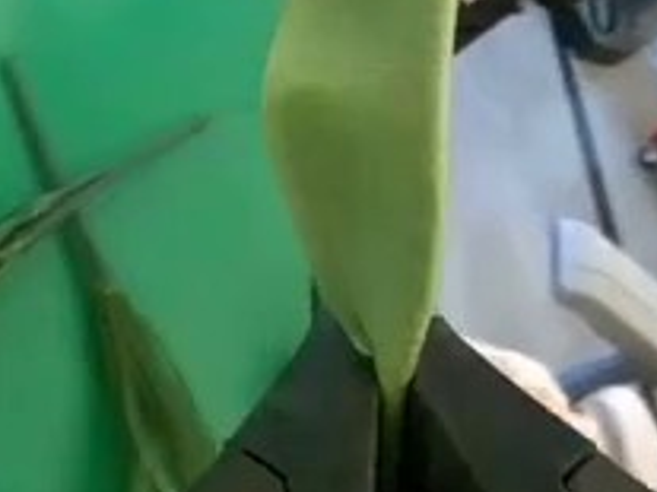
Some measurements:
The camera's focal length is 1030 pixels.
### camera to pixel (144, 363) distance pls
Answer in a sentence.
The depth at pixel (144, 363) is 400 millimeters.

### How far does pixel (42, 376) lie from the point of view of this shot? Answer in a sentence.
Relative to the camera, pixel (42, 376) sits at a depth of 378 millimeters.

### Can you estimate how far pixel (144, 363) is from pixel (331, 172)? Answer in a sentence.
The real-world distance between pixel (331, 172) and pixel (144, 363) is approximately 319 millimeters.

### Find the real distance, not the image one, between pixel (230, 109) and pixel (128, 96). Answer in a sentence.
The vector from pixel (230, 109) to pixel (128, 96) has a length of 64 millimeters.

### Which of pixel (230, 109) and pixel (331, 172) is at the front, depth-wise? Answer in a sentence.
Measured from the camera, the closer of pixel (230, 109) and pixel (331, 172) is pixel (331, 172).

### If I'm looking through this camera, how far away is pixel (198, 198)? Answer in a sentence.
From where the picture was taken, pixel (198, 198) is about 477 millimeters away.

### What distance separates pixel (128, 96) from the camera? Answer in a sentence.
Along the camera's viewing axis, pixel (128, 96) is 474 millimeters out.

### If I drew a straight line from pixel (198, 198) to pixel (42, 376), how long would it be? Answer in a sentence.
Measured in 3D, the distance from pixel (198, 198) to pixel (42, 376) is 130 millimeters.

